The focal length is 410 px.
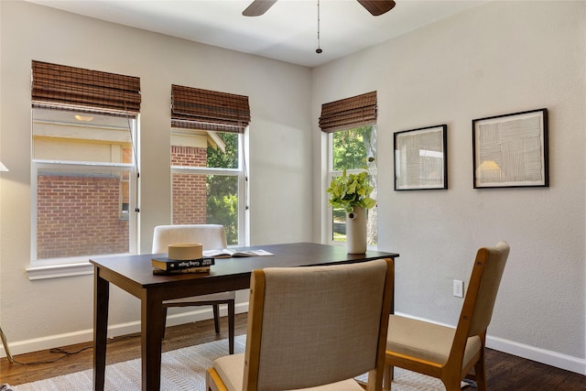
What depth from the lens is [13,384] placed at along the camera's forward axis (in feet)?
7.71

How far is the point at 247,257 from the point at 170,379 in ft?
3.00

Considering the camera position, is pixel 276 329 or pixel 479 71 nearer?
pixel 276 329

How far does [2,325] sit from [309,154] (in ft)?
9.59

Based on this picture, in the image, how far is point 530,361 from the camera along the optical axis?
8.64 feet

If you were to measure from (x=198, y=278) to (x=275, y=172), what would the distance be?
256 cm

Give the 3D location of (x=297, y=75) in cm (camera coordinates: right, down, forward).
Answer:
(4, -123, 424)

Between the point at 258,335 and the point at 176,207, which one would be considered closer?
the point at 258,335

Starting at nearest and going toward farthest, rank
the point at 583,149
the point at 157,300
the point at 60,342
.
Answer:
the point at 157,300, the point at 583,149, the point at 60,342

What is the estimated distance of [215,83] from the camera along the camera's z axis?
3695 millimetres

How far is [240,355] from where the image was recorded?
4.92 ft

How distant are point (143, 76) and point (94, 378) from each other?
2257 mm

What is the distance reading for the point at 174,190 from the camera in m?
3.53

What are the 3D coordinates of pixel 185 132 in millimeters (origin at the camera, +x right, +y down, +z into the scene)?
(-935, -549, 3604)

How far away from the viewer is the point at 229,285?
5.49 feet

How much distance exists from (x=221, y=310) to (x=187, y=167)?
131 centimetres

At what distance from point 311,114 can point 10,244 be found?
9.41 ft

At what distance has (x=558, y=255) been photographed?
2.55 meters

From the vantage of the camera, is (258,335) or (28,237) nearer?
(258,335)

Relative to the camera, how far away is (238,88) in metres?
3.83

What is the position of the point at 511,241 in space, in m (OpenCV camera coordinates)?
(1.46, 0.31, 2.77)

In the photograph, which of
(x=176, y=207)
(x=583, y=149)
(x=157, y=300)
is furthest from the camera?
(x=176, y=207)

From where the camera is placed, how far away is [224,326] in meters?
3.42
